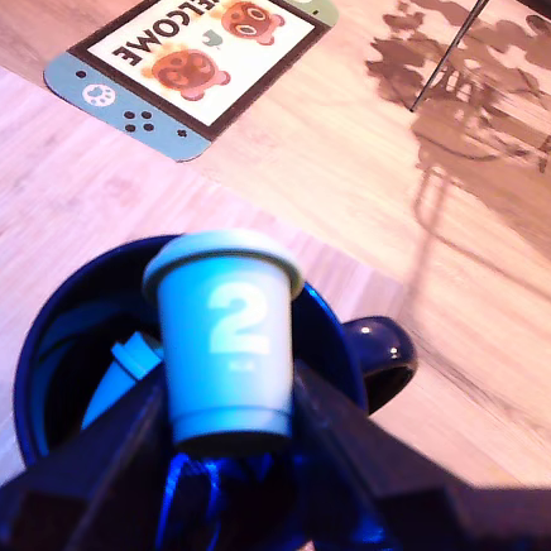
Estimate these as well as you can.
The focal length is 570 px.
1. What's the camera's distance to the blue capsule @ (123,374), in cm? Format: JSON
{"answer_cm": 16.6}
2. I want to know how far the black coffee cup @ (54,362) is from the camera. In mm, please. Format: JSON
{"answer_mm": 143}
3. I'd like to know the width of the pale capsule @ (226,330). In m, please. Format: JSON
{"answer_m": 0.027}
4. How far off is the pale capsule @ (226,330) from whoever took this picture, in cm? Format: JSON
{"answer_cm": 11.0}
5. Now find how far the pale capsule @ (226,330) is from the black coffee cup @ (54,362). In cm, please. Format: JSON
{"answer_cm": 5.4}
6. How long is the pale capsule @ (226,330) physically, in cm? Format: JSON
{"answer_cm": 4.4}
